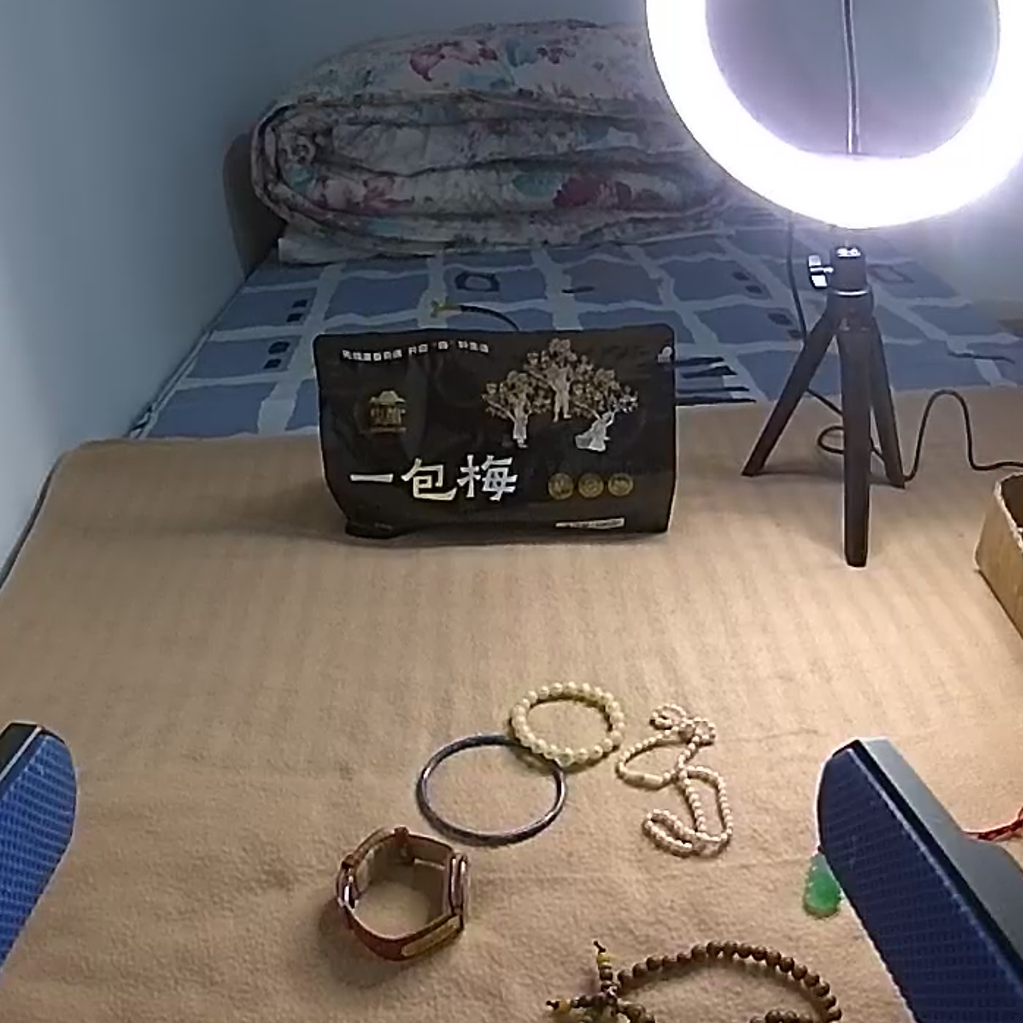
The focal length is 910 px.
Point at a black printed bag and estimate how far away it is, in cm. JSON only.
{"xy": [446, 427], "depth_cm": 59.7}
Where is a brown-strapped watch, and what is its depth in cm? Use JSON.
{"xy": [389, 850], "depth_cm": 38.1}
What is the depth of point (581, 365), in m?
0.569
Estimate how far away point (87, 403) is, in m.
0.791
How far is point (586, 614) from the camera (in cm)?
53.8
